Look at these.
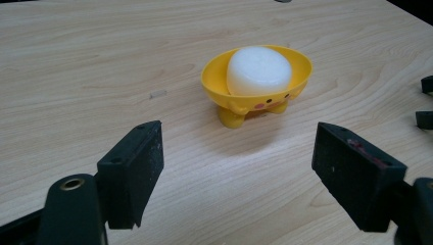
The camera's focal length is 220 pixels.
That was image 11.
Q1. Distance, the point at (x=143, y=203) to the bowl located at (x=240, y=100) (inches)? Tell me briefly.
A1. About 5.7in, straight-line.

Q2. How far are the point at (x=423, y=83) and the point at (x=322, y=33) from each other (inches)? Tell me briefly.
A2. 6.6in or so.

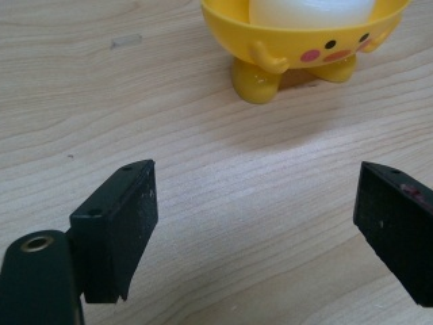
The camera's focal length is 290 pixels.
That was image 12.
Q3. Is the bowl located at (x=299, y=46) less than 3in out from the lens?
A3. no

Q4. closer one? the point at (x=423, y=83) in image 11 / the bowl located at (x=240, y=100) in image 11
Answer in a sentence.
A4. It looks like the bowl located at (x=240, y=100) in image 11 is nearer.

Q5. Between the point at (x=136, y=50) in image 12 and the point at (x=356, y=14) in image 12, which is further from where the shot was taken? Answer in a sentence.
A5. I think the point at (x=136, y=50) in image 12.

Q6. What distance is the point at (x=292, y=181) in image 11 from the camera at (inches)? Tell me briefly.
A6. Somewhere near 8.5in.

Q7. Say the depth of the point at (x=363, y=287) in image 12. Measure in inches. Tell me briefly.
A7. 5.2in from the camera.

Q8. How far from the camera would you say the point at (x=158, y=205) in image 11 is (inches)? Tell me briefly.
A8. Maybe 7.5in.

